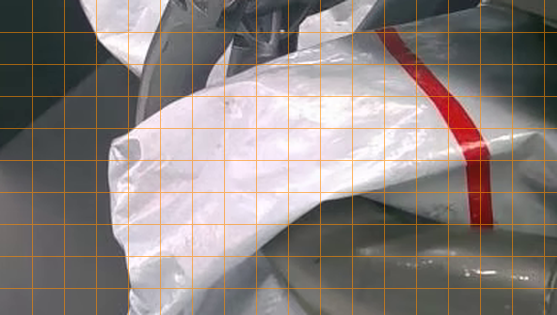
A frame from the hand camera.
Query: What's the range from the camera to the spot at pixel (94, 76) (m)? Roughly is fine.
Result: 0.36
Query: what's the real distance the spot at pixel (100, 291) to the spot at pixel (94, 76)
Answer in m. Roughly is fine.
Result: 0.13
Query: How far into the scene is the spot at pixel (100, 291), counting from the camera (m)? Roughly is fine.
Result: 0.33
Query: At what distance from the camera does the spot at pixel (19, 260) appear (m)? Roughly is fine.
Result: 0.36
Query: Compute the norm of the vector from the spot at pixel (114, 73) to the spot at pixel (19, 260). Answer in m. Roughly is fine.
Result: 0.12
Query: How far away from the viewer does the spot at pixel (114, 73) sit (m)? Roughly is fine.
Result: 0.36
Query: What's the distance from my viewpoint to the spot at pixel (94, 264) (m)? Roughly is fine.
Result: 0.34
